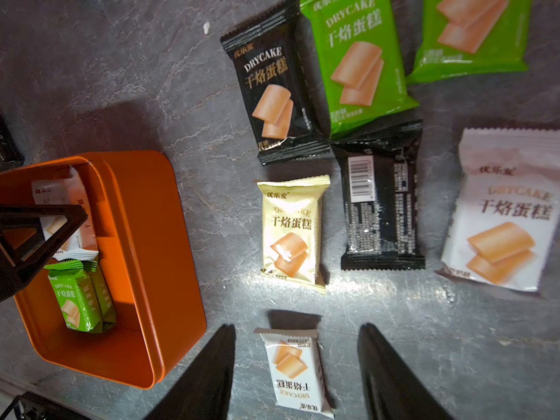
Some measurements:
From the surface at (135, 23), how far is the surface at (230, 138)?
4.8 inches.

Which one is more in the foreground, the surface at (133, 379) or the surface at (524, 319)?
The surface at (524, 319).

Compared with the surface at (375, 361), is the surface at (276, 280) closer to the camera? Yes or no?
No.

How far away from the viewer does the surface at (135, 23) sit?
7.9 inches.

